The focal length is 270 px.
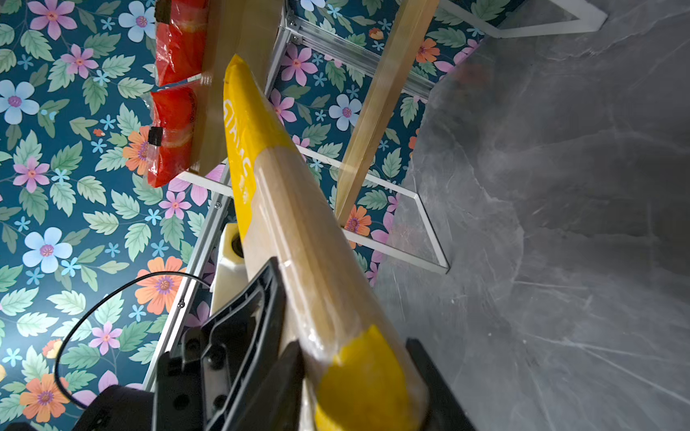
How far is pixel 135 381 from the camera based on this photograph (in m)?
0.63

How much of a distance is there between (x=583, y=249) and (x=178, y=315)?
2.272 feet

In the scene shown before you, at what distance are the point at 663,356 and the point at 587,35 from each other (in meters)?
0.26

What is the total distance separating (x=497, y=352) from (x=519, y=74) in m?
0.31

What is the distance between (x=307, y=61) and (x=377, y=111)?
482 mm

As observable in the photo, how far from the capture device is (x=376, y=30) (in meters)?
0.58

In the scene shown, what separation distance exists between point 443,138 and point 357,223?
0.977 ft

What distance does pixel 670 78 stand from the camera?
0.562 feet

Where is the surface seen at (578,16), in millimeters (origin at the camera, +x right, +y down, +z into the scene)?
(210, -168, 227)

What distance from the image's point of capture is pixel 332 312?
0.282ft

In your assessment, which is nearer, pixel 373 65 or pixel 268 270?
pixel 268 270

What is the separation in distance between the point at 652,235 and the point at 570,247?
0.169ft

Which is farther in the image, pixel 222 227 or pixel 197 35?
pixel 222 227

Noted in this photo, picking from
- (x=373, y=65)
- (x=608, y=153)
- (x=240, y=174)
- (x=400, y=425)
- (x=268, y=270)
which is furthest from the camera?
(x=373, y=65)

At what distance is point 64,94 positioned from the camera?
59.6 centimetres

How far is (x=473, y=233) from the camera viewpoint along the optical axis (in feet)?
1.09

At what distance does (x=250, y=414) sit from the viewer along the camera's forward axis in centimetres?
6.5

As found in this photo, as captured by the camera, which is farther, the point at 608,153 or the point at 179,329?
the point at 179,329

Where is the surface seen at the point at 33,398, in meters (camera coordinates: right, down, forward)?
(-0.625, 0.340, 0.597)

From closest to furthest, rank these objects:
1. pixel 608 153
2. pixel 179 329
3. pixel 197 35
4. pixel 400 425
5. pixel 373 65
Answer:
pixel 400 425 → pixel 608 153 → pixel 197 35 → pixel 179 329 → pixel 373 65

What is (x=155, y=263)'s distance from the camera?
631 mm

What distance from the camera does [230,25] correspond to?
9.92 inches

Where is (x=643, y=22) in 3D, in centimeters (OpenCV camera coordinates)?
(23.6, -14.4, 19.8)
